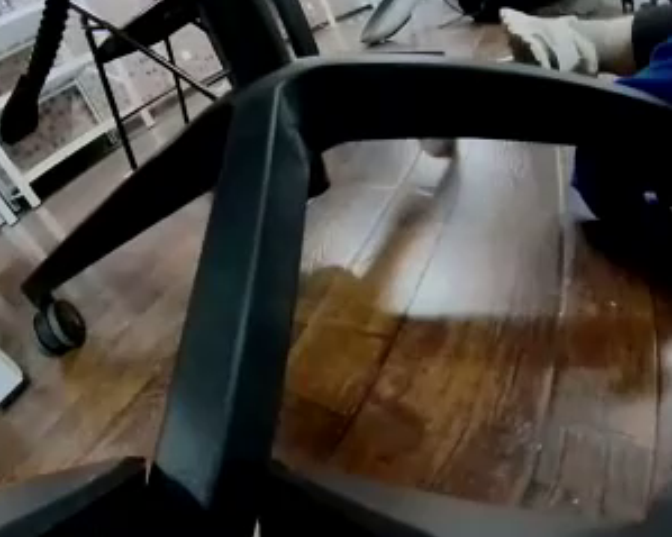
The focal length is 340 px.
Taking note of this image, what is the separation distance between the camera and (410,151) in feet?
1.532

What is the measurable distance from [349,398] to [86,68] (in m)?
2.781

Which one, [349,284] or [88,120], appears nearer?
[349,284]

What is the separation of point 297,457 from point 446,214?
0.256 metres

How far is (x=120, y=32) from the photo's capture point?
678mm

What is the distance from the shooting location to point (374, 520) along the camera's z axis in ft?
0.194

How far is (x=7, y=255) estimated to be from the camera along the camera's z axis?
0.792 meters

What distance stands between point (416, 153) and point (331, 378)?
0.338 meters

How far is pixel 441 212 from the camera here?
34.6cm

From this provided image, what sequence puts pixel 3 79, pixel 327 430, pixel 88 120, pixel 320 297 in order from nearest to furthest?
pixel 327 430
pixel 320 297
pixel 3 79
pixel 88 120

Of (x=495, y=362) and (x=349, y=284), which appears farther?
(x=349, y=284)

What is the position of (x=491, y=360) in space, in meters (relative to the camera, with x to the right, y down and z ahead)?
(0.098, 0.055, 0.216)

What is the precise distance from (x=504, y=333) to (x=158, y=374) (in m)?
0.266

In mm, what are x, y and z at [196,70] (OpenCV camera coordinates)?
(-1175, -1923, 2796)

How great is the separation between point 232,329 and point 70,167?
256.7cm

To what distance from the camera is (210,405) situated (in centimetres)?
9.3

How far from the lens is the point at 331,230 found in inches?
14.50

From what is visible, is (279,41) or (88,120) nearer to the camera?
(279,41)

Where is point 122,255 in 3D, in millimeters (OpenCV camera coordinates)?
(-336, -27, 468)

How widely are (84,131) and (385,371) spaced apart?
276.9 cm

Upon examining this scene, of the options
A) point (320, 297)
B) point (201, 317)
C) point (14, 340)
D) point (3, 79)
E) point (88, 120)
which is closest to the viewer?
point (201, 317)

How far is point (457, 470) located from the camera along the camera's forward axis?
0.169 metres

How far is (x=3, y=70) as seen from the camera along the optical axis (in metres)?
1.373
